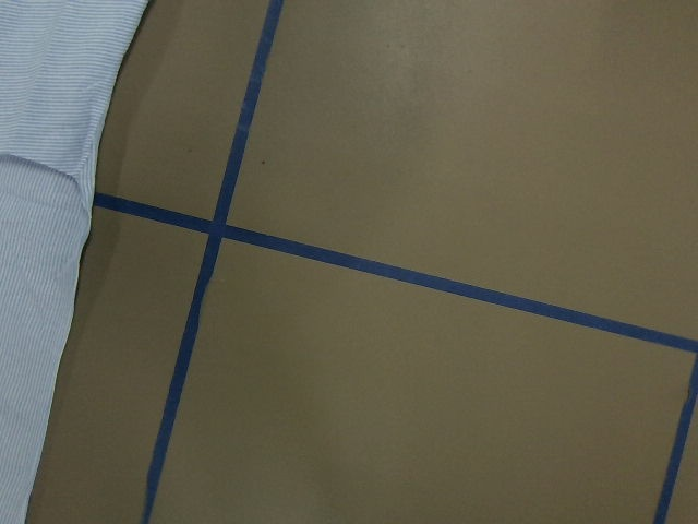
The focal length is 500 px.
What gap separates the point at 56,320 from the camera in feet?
1.21

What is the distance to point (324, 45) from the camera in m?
0.38

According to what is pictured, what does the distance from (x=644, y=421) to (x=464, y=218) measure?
222mm

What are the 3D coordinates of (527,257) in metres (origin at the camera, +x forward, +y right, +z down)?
(0.398, 0.140, -0.003)

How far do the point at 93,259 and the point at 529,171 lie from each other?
1.111ft

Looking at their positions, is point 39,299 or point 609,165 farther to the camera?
point 609,165

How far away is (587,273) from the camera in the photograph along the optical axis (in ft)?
1.32

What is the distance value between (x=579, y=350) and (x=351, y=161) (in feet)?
0.77

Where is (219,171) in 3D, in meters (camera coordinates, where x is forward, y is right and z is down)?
(0.378, -0.098, -0.066)

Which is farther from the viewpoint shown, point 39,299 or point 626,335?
point 626,335

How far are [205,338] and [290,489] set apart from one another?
0.13 meters

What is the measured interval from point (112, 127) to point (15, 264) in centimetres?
12.2

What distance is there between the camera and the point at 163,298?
37.7 cm

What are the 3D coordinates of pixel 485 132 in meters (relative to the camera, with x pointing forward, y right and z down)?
(0.394, 0.106, -0.100)

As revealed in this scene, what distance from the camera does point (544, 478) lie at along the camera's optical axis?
0.40 metres

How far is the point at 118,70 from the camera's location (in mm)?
360

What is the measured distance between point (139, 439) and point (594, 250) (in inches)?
15.04

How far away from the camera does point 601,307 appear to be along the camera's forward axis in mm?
404

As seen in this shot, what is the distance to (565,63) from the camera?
0.40 meters

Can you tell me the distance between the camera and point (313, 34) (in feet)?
1.25
